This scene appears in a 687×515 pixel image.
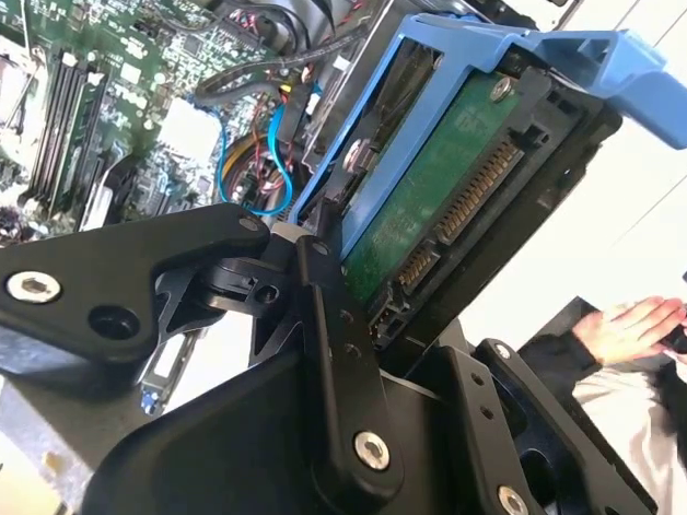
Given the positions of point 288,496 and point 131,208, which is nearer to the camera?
point 288,496

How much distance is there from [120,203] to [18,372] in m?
0.365

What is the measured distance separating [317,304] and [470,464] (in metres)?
0.041

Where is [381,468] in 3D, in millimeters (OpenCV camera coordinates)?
(6, 31, 63)

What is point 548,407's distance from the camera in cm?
10.4

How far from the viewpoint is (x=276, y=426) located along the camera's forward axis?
69mm

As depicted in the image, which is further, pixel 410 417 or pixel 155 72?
pixel 155 72

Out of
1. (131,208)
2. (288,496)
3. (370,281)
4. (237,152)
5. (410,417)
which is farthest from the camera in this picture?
(131,208)

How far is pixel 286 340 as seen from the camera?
0.323ft

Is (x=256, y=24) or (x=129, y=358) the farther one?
(x=256, y=24)

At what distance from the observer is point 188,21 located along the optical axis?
0.334 meters

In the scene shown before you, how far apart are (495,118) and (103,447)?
0.096m

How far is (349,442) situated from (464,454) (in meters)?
0.027

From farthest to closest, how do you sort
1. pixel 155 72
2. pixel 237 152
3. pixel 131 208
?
pixel 131 208 → pixel 155 72 → pixel 237 152

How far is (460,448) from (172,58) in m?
0.368

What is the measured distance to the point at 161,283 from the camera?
0.092m

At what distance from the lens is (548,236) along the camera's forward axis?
45.4cm

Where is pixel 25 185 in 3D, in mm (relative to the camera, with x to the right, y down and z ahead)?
(-298, -68, 402)

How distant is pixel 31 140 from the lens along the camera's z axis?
1.246 ft

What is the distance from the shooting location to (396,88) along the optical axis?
16.0cm

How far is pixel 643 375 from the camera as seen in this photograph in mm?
800

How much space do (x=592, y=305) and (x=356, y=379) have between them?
0.704 m

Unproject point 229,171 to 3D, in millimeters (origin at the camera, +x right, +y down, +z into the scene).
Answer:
(-87, -66, 329)
